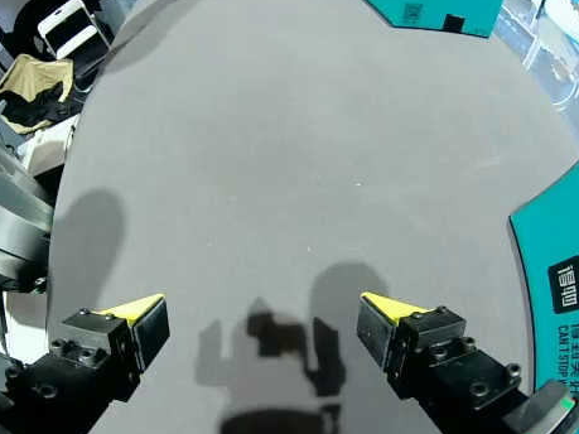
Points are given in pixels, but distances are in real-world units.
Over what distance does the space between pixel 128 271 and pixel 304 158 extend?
23.7cm

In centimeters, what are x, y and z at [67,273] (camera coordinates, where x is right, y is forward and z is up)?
(-28.3, 25.2, -7.8)

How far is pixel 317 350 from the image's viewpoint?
0.731ft

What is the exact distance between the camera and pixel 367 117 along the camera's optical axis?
313mm

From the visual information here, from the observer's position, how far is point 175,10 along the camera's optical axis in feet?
1.56

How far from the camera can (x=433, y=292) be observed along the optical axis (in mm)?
234

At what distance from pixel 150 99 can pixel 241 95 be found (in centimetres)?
15.3

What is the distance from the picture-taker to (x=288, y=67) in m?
0.35

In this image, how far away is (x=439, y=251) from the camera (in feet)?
0.81

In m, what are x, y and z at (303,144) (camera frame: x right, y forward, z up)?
(0.017, 0.301, 0.083)

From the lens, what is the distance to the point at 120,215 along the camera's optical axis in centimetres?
27.9

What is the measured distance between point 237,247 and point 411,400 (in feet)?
0.78

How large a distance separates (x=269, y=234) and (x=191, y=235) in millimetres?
83

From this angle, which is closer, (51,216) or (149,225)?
(149,225)

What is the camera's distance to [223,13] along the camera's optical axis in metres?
0.44

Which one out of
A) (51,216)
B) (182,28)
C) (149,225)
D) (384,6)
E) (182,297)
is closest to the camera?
(182,297)

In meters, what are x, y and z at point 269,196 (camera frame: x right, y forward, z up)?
(-0.021, 0.280, 0.022)

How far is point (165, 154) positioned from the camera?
1.008 ft

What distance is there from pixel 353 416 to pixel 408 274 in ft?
0.49

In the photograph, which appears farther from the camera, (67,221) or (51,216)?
(51,216)

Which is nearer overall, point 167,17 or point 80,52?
point 167,17

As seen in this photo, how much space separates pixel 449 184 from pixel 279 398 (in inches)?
11.41

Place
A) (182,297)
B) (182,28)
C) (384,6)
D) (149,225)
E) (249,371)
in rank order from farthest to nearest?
(182,28)
(384,6)
(149,225)
(182,297)
(249,371)
